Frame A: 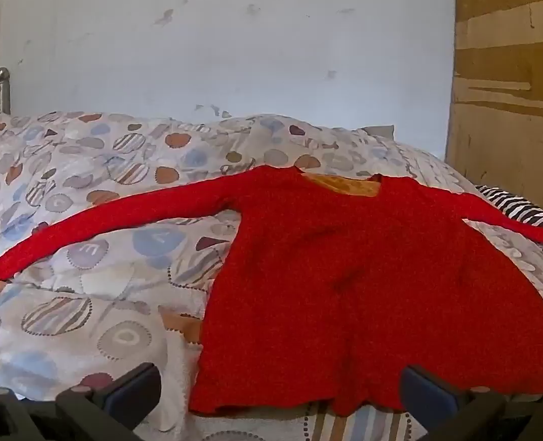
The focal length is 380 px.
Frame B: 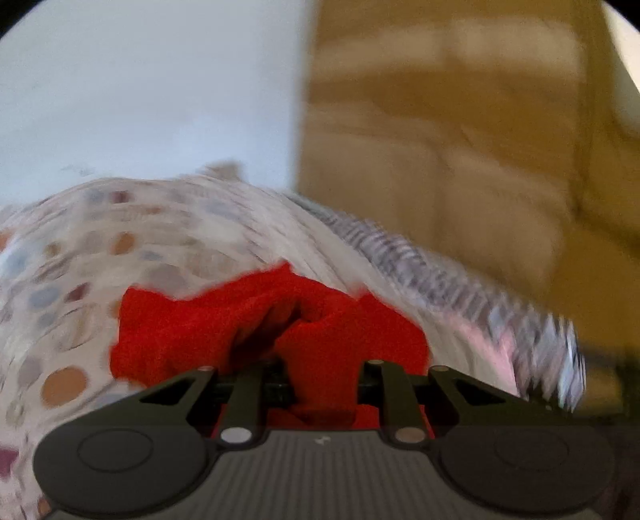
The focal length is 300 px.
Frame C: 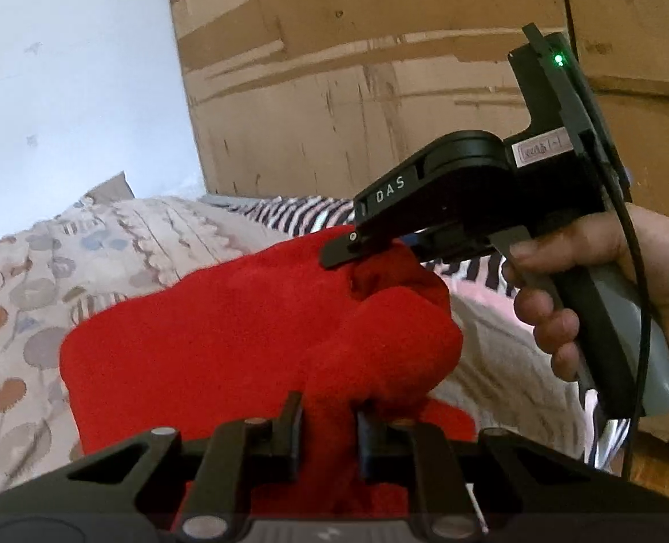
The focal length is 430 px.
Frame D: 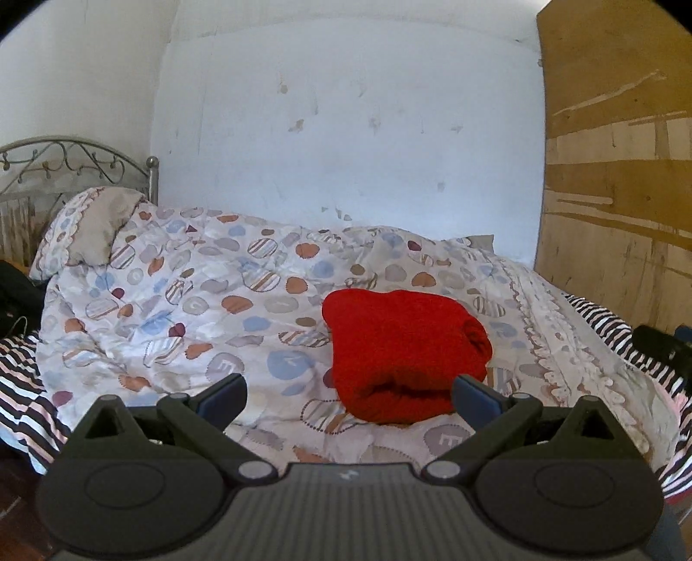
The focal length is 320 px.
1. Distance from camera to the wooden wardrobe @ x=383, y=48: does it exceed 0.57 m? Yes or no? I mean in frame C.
yes
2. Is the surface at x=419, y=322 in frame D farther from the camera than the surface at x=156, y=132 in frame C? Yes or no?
no
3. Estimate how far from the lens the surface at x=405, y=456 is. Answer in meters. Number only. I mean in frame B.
0.051
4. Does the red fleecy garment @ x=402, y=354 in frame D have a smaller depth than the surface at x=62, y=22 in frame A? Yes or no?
yes
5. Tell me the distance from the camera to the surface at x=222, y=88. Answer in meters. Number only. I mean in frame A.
1.631
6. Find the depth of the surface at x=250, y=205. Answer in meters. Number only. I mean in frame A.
0.573
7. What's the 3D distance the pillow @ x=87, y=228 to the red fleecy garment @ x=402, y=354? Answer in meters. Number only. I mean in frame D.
0.881
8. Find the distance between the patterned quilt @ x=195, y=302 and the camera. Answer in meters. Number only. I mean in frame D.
0.559
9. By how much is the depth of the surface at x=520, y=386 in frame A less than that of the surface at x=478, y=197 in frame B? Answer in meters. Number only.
0.470
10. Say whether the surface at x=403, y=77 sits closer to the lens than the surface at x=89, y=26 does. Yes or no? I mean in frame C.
yes
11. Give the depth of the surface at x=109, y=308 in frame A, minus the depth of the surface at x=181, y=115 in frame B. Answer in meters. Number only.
-0.753
